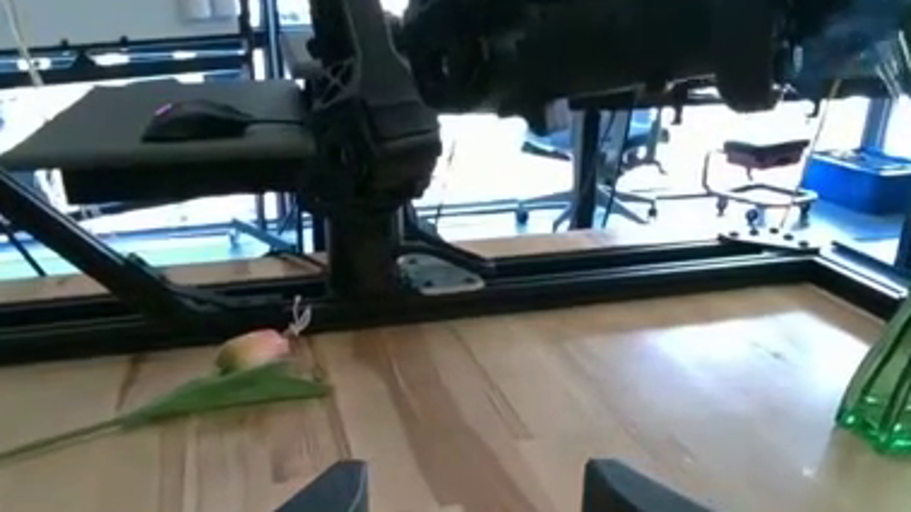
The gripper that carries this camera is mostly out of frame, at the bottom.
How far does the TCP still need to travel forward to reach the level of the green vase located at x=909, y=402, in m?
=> approximately 0.271 m
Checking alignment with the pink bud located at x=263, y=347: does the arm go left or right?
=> left
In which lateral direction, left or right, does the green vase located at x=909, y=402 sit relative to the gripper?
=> right
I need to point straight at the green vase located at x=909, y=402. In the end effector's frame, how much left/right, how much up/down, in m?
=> 0.244 m to the right, 0.105 m down
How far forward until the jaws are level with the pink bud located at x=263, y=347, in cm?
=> approximately 35.0 cm
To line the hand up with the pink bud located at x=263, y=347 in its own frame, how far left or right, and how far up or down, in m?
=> 0.103 m to the left, 0.104 m down
